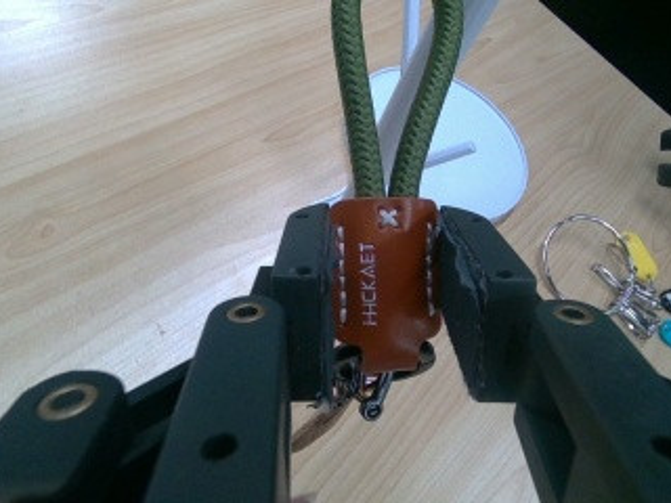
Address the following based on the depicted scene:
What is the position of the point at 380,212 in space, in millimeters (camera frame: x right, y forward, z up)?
(10, 100, 9)

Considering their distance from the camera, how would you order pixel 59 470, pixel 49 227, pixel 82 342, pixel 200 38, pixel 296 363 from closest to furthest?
1. pixel 59 470
2. pixel 296 363
3. pixel 82 342
4. pixel 49 227
5. pixel 200 38

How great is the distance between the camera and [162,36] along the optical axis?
0.369 m

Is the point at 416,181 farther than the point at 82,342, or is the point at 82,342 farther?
the point at 82,342

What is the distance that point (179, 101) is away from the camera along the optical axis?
34.4 cm

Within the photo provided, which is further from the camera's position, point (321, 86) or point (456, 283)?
point (321, 86)

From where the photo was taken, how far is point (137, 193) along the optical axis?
30.0cm

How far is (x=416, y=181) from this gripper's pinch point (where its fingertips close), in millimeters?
17

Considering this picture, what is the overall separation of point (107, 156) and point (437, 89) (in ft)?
0.858

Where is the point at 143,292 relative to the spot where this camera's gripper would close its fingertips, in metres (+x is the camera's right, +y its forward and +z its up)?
(-0.122, 0.164, -0.029)

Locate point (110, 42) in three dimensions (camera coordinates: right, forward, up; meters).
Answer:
(-0.171, 0.352, 0.159)

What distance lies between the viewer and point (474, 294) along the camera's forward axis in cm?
8.2

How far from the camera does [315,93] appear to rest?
389 mm

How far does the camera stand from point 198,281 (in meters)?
0.283

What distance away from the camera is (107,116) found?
32.1 cm

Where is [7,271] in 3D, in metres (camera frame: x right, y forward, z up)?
(-0.180, 0.256, -0.011)

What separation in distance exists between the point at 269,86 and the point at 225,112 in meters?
0.049

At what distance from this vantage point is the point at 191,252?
0.291m

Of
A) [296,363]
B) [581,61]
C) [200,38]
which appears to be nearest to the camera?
[296,363]

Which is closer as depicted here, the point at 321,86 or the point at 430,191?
the point at 430,191

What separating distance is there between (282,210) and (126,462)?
0.267 m

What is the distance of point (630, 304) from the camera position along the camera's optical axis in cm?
36.9

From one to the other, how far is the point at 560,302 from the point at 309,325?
0.143 feet

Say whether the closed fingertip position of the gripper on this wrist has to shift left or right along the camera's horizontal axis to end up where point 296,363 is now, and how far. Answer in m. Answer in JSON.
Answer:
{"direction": "left", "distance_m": 0.017}

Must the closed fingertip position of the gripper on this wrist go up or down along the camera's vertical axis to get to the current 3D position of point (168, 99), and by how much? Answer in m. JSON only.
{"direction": "up", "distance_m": 0.108}

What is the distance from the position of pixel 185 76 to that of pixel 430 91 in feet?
0.973

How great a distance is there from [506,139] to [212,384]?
411 mm
